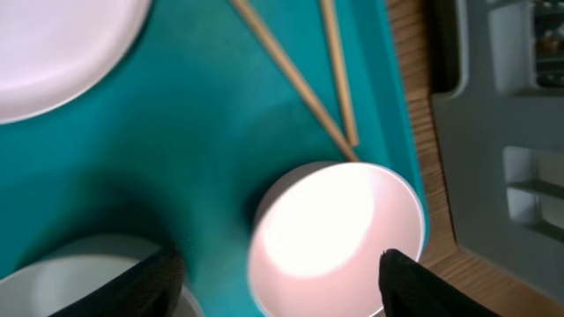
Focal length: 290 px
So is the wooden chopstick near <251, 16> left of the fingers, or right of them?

Left

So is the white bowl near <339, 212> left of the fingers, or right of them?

Right

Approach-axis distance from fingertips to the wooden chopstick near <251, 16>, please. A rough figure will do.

Around 0.12 metres

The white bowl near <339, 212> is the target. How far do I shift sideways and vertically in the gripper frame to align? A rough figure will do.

0.04 metres right / 0.06 metres down

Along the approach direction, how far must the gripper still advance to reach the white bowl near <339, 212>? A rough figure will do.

Around 0.11 metres

